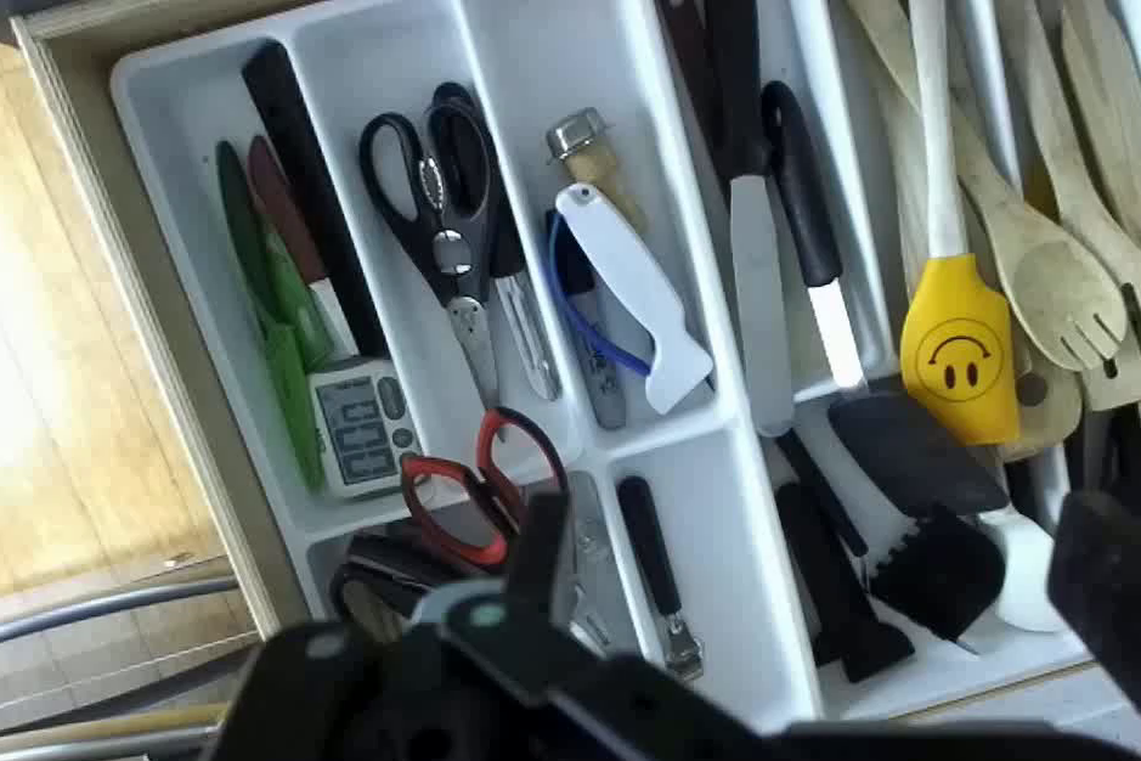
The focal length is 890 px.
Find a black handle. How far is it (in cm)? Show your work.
Location: (795, 162)
Opposite edges: (770, 82), (829, 283)
Span in pixels = √((829 - 770)² + (283 - 82)²) = 209 px
Physical span ≈ 12.4 cm
Depth = focal length · physical span / span in pixels = 890 · 12.4 / 209 = 52.8 cm
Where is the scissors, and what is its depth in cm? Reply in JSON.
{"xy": [444, 235], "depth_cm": 52.6}
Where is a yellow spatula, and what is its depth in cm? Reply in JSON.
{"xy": [956, 342], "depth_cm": 49.9}
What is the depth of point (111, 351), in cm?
94.5
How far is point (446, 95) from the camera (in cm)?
51.2
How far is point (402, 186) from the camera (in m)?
0.526
